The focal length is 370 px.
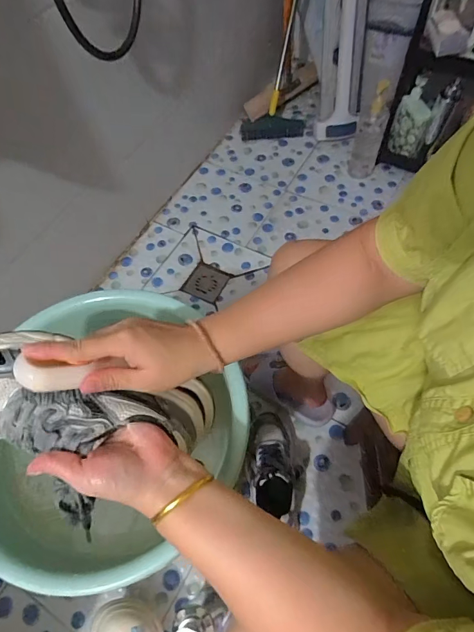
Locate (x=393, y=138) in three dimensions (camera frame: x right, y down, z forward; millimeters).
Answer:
(444, -502, 1115)

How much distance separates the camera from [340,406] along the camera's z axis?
80.9cm

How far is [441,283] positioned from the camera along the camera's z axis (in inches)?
11.96

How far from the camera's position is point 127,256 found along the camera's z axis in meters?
1.054

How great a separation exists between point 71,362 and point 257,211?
2.999ft

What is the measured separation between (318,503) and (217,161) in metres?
1.009

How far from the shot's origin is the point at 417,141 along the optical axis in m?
1.071

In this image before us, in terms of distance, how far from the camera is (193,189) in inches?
46.01

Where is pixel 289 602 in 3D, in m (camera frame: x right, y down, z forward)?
(0.034, 0.188, 0.231)

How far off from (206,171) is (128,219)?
0.305 m

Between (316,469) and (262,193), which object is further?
(262,193)

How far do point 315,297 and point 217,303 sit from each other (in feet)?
2.099

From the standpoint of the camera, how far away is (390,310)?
403 millimetres

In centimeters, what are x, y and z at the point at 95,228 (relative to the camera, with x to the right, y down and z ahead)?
(-36.0, -21.9, 95.6)

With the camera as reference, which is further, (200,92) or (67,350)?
(200,92)

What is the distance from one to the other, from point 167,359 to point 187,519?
12.6 cm

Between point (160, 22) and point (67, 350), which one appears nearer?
point (67, 350)

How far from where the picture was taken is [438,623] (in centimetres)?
20.5

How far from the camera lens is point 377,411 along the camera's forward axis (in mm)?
435

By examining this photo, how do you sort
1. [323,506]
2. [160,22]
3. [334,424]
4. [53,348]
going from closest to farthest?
[53,348] < [323,506] < [334,424] < [160,22]

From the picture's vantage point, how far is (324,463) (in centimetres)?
75.5

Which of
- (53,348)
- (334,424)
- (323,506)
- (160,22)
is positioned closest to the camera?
(53,348)

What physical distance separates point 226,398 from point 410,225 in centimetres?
27.4
